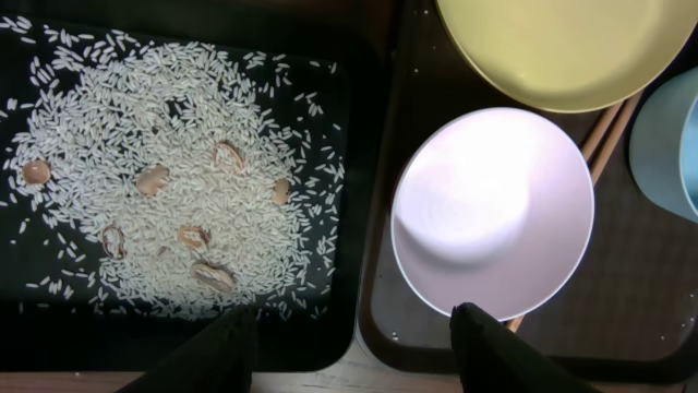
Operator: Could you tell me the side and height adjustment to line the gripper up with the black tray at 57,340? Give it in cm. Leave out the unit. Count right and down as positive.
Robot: (-16.2, 8.4)
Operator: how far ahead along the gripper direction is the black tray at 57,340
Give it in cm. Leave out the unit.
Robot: 6.8
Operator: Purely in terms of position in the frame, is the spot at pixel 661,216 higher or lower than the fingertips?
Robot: higher
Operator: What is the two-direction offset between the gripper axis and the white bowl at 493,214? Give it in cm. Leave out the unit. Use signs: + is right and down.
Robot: (9.6, 4.4)
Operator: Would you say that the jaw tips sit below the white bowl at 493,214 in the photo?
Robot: yes
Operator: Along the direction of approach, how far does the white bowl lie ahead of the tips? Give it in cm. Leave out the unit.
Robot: 13.9
